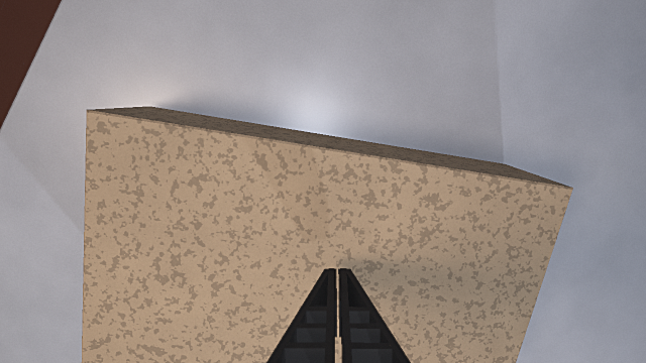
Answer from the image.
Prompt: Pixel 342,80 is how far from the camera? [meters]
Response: The depth is 0.194 m.

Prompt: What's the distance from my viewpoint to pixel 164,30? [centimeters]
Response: 18.6 cm.

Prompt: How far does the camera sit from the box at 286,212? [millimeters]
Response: Around 150 mm.

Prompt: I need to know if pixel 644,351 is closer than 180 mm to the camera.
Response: No

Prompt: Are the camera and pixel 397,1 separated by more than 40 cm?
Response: No

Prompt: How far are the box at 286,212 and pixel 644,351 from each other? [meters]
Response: roughly 0.263 m

